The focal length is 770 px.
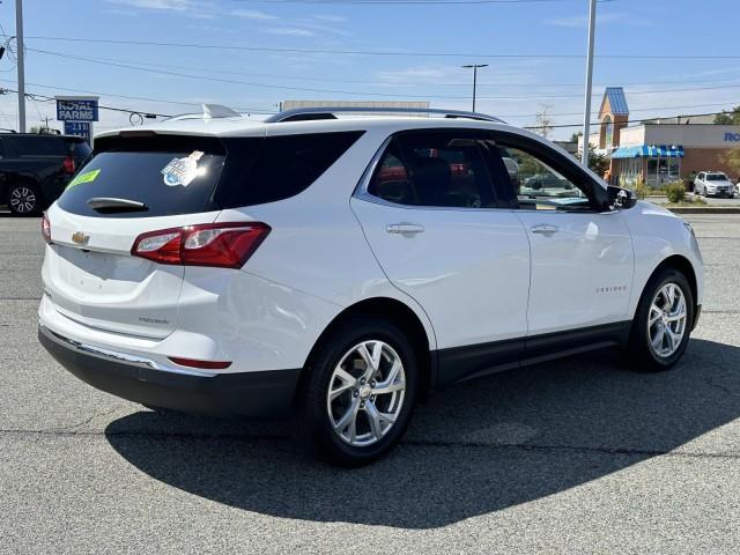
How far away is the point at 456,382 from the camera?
450cm

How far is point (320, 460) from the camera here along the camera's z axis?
3.96 m

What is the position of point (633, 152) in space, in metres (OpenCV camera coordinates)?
(22.56, -10.76, 66.44)

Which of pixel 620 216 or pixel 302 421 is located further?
pixel 620 216

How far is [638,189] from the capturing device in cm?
4878

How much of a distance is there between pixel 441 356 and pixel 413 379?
0.23m

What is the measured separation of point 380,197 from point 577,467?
5.72ft

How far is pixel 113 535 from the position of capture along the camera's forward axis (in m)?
3.26

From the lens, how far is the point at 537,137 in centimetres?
508

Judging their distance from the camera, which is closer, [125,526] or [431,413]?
[125,526]

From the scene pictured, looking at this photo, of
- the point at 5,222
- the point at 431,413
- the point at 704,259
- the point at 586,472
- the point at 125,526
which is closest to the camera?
the point at 125,526

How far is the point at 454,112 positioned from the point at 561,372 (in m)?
2.25

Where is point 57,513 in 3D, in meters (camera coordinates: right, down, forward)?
(-1.39, 1.05, 3.45)

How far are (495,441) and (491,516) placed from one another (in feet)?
3.11

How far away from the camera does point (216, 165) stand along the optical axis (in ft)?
12.0

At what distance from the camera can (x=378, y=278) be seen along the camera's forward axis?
391 cm

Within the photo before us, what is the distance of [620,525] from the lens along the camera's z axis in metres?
3.39

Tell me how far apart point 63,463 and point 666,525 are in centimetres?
297

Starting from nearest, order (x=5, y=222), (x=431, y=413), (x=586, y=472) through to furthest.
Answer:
(x=586, y=472), (x=431, y=413), (x=5, y=222)

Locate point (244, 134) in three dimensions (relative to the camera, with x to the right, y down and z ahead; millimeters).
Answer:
(-601, -684, 3711)

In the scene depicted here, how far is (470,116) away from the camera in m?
4.89

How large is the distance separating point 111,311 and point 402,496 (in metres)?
1.66
